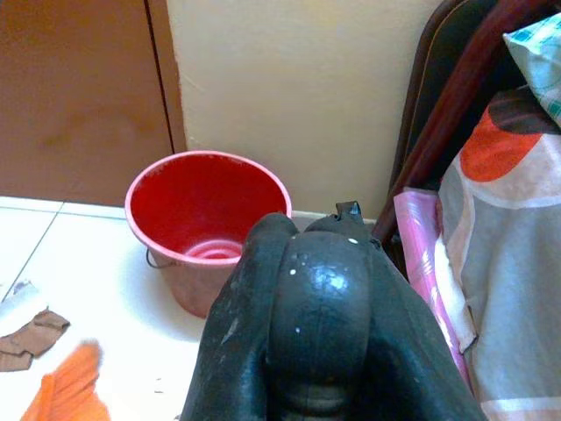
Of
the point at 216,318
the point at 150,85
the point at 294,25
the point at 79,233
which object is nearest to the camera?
the point at 216,318

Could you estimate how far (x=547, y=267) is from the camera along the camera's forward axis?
36.2cm

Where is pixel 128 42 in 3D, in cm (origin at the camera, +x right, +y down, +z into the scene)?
(-26.9, -28.7, 62.5)

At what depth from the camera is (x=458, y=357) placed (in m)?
0.44

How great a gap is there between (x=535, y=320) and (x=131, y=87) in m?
0.73

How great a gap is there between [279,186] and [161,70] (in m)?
0.31

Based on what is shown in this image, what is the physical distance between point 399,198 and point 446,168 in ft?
0.30

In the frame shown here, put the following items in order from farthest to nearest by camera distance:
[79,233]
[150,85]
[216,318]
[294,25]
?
1. [79,233]
2. [150,85]
3. [294,25]
4. [216,318]

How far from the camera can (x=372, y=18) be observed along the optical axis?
55.5 cm

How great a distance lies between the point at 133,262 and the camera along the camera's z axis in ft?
2.77

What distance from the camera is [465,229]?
0.49 meters

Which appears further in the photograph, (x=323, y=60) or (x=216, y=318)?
(x=323, y=60)

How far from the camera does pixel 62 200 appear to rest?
93.0 centimetres

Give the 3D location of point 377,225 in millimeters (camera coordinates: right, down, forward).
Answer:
(200, 42, 737)

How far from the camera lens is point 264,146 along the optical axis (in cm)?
76.1

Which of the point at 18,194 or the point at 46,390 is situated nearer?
the point at 46,390

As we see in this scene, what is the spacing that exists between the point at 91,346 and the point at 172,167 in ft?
1.32

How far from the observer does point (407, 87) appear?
2.065 ft

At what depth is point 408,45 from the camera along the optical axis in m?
0.58

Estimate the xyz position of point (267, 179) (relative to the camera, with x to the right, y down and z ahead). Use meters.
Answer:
(-0.026, -0.051, 0.695)

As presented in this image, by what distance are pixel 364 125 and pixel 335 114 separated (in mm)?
62

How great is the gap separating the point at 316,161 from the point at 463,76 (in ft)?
1.13

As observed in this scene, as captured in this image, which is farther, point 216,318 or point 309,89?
point 309,89
